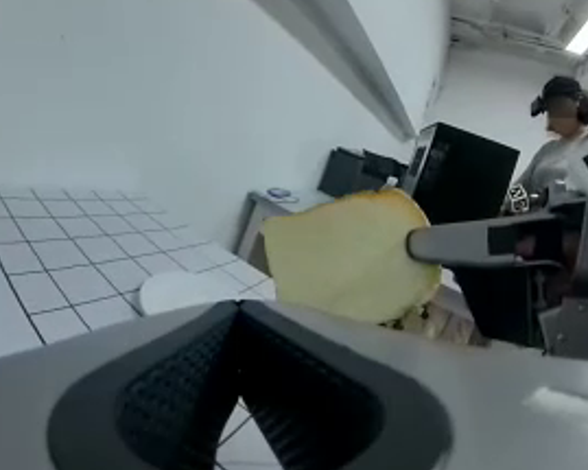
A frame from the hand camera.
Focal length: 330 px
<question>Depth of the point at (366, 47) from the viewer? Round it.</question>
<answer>126 cm or so.</answer>
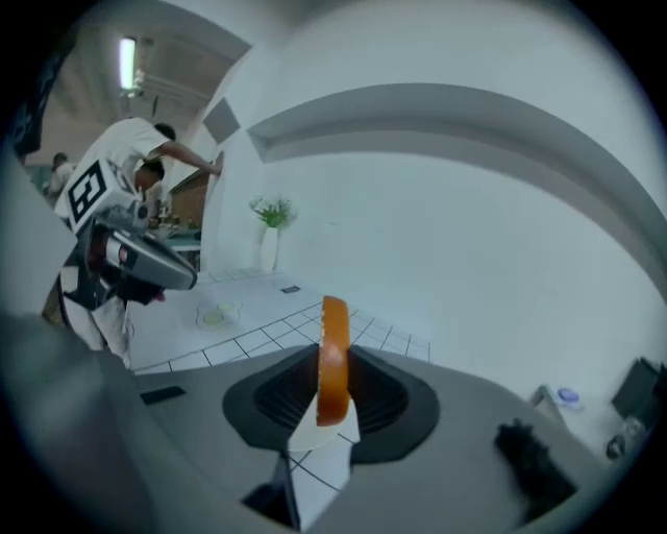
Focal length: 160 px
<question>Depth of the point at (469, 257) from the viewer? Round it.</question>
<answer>37 cm or so.</answer>
